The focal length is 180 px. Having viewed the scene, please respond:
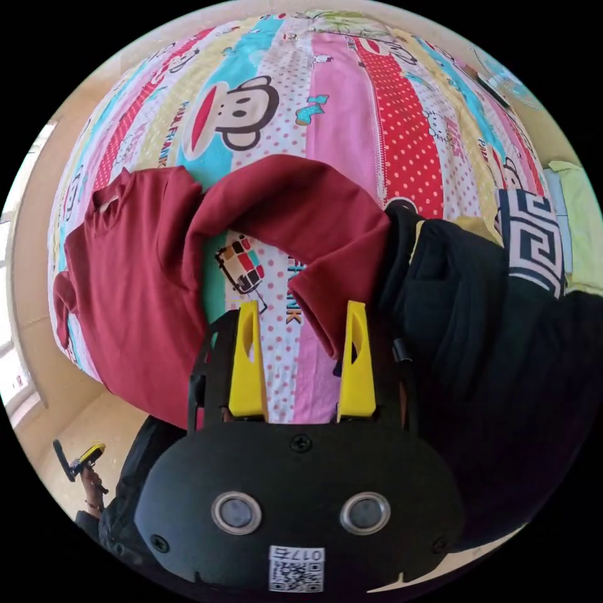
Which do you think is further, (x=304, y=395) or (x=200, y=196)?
(x=304, y=395)

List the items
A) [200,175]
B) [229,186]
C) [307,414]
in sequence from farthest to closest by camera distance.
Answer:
[307,414]
[200,175]
[229,186]

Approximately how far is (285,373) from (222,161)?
0.366 m

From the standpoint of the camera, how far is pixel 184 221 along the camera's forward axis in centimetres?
20.2

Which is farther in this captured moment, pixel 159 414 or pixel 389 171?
pixel 159 414

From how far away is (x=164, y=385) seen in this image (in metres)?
0.275

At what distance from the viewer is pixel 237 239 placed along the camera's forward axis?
9.46 inches

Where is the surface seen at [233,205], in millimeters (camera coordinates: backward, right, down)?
(-171, -76, -116)

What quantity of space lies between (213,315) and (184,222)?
0.488 ft

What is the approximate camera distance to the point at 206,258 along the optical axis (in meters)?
0.243

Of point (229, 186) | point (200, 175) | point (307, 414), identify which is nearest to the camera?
point (229, 186)

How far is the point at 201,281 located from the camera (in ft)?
0.793

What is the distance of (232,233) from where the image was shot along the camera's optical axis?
0.782ft

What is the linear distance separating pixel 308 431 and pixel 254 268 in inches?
9.22

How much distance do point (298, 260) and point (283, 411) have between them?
265 mm

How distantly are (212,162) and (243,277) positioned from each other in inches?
8.11

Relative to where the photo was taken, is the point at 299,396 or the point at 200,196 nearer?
the point at 200,196

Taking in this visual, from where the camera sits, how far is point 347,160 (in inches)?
7.86

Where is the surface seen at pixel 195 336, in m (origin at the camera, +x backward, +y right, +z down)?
(-0.248, -0.169, 0.046)

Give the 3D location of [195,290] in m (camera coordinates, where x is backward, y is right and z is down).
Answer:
(-0.225, -0.151, -0.024)

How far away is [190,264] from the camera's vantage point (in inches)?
8.06

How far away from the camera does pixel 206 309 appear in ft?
0.850

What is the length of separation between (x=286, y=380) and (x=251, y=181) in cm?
29.1
